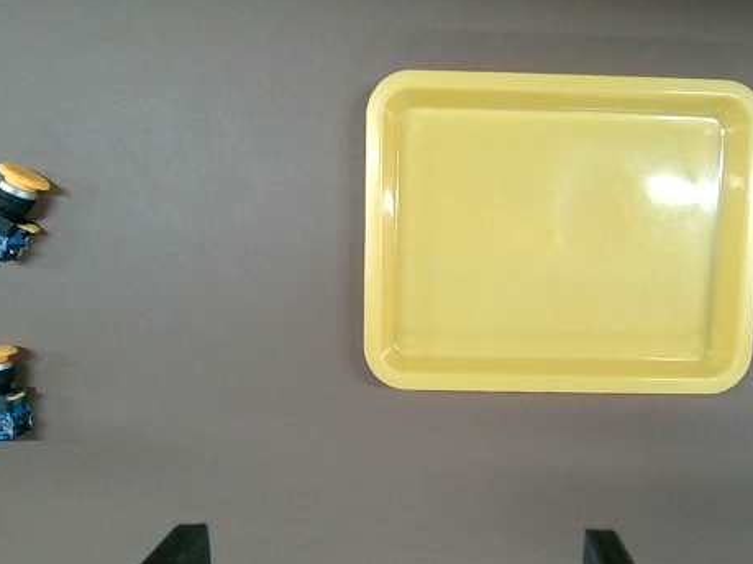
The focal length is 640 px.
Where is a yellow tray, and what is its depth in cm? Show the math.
Position in the image: (566, 81)
Opposite edges: (561, 393), (567, 76)
Apparent span = √((567 - 561)² + (393 - 76)²) = 317 px
Physical span ≈ 26.6 cm
Depth = focal length × physical span / apparent span = 640 × 26.6 / 317 = 53.7 cm
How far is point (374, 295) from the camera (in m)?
0.53
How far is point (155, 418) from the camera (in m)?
0.57
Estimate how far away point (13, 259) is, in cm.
55.0
